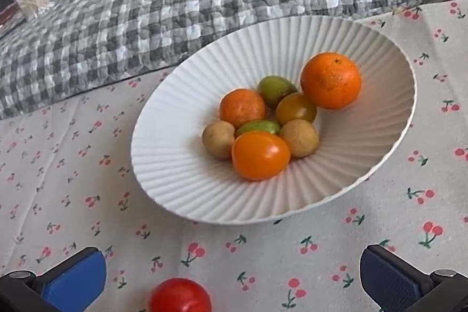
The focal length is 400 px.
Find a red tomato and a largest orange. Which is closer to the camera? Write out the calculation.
Red tomato: pixel (179, 304), depth ≈ 21.2 cm
Largest orange: pixel (330, 80), depth ≈ 26.0 cm
Depths: 21.2 < 26.0
Answer: red tomato
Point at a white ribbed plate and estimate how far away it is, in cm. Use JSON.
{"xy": [197, 186], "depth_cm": 26.9}
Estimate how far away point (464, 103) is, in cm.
26.2
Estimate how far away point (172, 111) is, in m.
0.330
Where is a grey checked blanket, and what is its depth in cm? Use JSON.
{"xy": [141, 6], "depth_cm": 45.5}
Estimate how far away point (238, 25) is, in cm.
39.9
